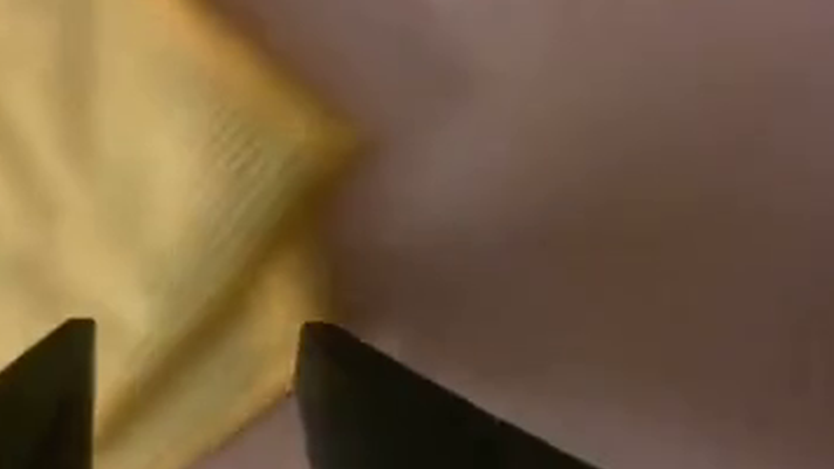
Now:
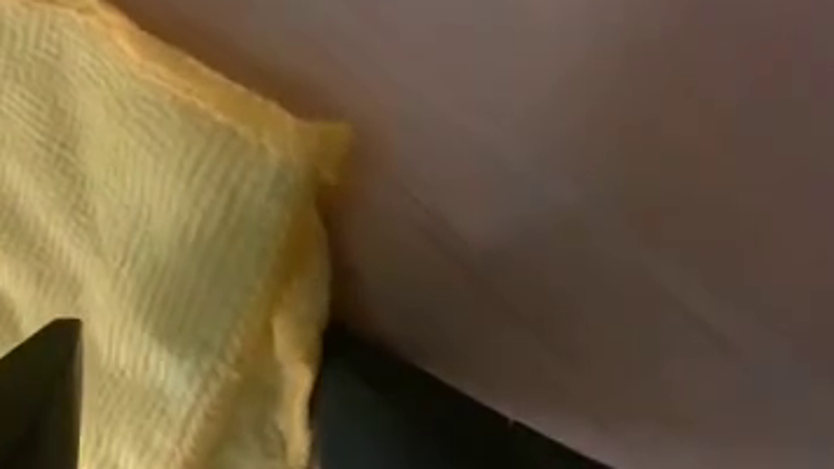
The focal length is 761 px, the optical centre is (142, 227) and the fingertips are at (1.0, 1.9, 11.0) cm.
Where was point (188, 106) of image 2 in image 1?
[215, 77]
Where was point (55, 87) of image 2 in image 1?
[85, 21]
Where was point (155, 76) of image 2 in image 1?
[189, 40]
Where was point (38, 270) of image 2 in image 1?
[25, 188]
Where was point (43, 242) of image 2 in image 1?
[36, 162]
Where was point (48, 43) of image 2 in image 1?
out of view
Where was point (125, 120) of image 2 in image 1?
[148, 67]
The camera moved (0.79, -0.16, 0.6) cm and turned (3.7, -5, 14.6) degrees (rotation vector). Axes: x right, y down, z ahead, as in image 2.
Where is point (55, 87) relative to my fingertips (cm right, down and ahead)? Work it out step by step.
Match in image 1: (85, 21)
Lens distortion: small
Corrected for the turn = (85, 21) rotated by (-3.7, 5, -14.6) degrees = (108, 86)
Disparity in x = 108 − 55 = 53 px
Pixels from centre = 108 − 142 = -34 px
Depth = (focal length × move right − pixels from centre × move ahead) / disparity = (761 × 0.79 − (-34) × 0.6) / 53 = (601.19 − (-20.4)) / 53 = 621.59 / 53 = 11.7 cm
Right of the camera = (x − centre x) × depth / focal length = (55 − 142) × 11.7 / 761 = -1.3 cm
Down from the camera = (y − centre y) × depth / focal length = (87 − 227) × 11.7 / 761 = -2.2 cm
Offset = (right, down, depth) − fingertips = (-1.3, -2.2, 11.7) − (1.0, 1.9, 11.0) = (-2.3, -4.1, 0.7) cm
Between the fingers? no
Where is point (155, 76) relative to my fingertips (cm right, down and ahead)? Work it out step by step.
Match in image 1: (189, 40)
Lens distortion: small
Corrected for the turn = (189, 40) rotated by (-3.7, 5, -14.6) degrees = (212, 76)
Disparity in x = 212 − 155 = 57 px
Pixels from centre = 212 − 142 = 70 px
Depth = (focal length × move right − pixels from centre × move ahead) / disparity = (761 × 0.79 − 70 × 0.6) / 57 = (601.19 − 42) / 57 = 559.19 / 57 = 9.8 cm
Right of the camera = (x − centre x) × depth / focal length = (155 − 142) × 9.8 / 761 = 0.2 cm
Down from the camera = (y − centre y) × depth / focal length = (76 − 227) × 9.8 / 761 = -1.9 cm
Offset = (right, down, depth) − fingertips = (0.2, -1.9, 9.8) − (1.0, 1.9, 11.0) = (-0.8, -3.8, -1.2) cm
Between the fingers? no
